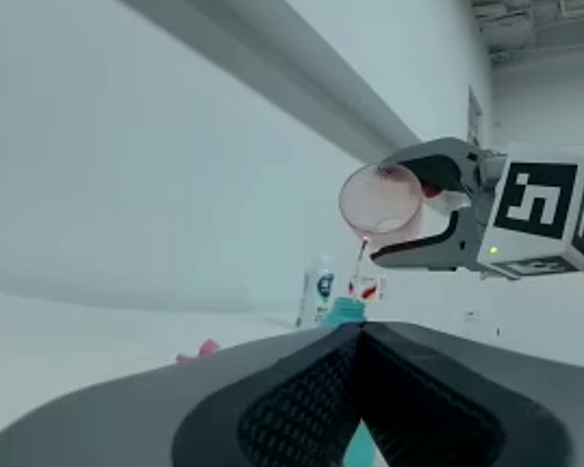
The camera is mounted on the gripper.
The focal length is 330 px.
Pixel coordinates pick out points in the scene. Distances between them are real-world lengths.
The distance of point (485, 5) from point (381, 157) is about 185.2 centimeters.
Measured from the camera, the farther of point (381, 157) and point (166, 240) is point (381, 157).
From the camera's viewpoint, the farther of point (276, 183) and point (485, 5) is point (485, 5).
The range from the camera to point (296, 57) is 87.7 centimeters.
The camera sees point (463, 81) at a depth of 171.3 centimeters.
